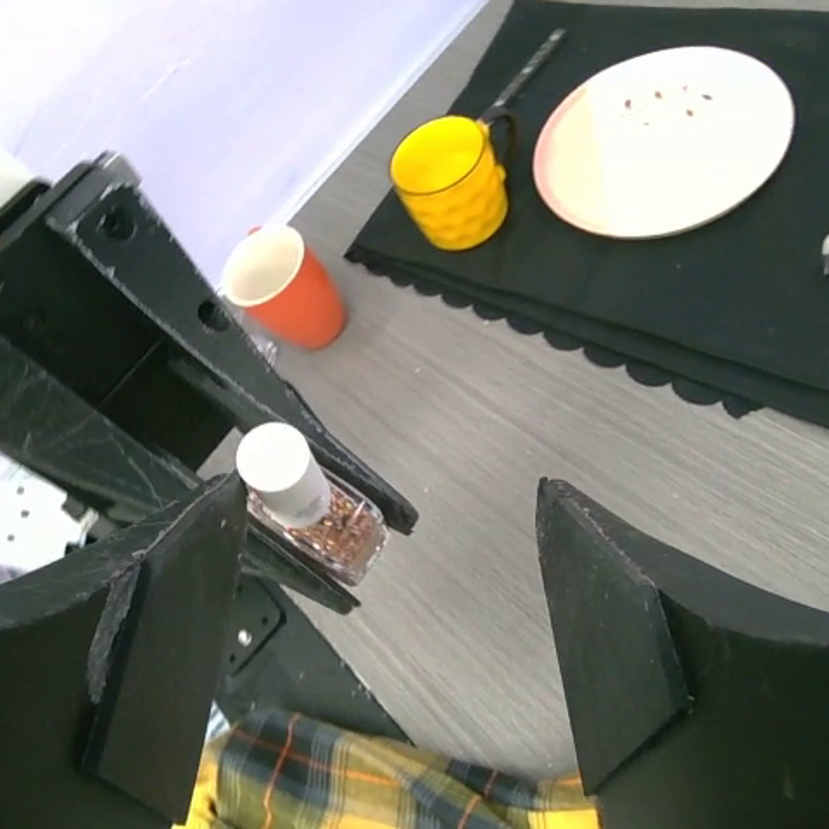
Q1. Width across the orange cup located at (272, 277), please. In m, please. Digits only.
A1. 0.075

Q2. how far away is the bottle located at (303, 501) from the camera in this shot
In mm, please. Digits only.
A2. 152

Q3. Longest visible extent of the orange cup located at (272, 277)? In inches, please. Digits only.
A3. 4.8

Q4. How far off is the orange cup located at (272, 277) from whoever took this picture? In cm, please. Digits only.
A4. 60.6

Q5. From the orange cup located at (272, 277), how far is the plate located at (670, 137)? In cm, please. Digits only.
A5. 36.9

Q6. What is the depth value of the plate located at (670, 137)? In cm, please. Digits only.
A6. 58.1

